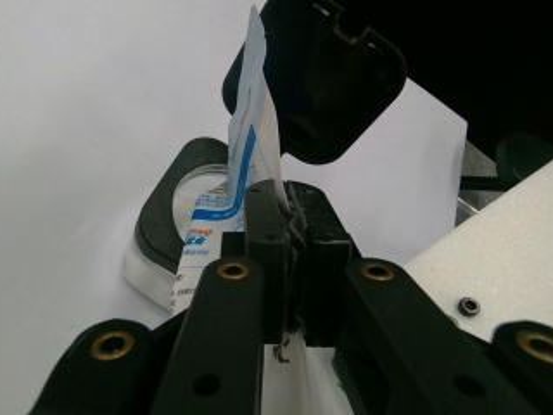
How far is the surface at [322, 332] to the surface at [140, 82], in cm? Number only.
27.2

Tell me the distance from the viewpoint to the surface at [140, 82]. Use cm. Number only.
29.4

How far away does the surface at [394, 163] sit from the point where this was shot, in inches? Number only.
15.5

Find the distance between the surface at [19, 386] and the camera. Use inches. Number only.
7.1

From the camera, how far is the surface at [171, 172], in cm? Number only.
18.2

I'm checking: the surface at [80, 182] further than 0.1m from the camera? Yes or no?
yes

